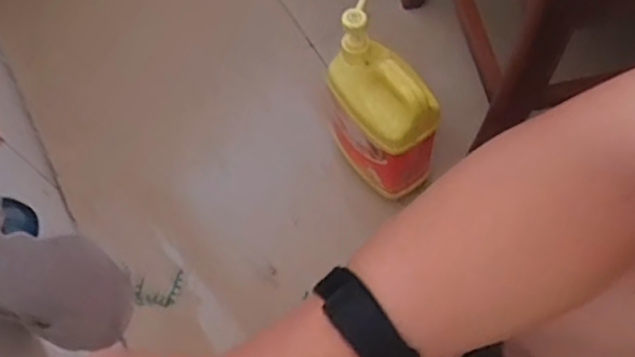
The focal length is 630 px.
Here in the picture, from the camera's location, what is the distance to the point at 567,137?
0.299m

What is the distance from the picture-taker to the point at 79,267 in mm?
455

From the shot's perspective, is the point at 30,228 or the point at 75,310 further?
the point at 30,228

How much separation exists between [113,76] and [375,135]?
2.679 feet

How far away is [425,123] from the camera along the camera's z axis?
0.701 metres

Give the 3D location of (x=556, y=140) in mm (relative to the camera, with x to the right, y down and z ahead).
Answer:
(117, -18, 302)

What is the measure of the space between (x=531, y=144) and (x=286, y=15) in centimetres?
75.7

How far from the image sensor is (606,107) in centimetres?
29.0

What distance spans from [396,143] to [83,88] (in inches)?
34.42

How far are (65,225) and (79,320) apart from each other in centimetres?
39.9

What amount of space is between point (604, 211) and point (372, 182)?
1.866ft

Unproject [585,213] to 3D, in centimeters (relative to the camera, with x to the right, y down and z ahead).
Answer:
(12.6, 1.7, 28.9)

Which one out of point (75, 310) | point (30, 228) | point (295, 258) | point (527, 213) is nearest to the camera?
point (527, 213)

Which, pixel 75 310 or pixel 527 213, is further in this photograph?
pixel 75 310

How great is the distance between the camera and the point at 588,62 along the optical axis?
66.6 cm

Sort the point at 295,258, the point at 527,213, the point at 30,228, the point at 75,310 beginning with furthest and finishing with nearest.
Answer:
the point at 295,258, the point at 30,228, the point at 75,310, the point at 527,213

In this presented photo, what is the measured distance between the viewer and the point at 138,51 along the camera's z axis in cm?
133.4

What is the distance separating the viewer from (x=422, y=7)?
3.265 ft

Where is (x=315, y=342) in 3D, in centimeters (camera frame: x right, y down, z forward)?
(0.0, 7.6, 29.6)

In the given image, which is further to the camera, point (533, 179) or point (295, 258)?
point (295, 258)

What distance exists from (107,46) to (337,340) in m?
1.161

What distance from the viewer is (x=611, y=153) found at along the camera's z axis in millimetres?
278

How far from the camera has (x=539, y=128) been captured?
314 millimetres
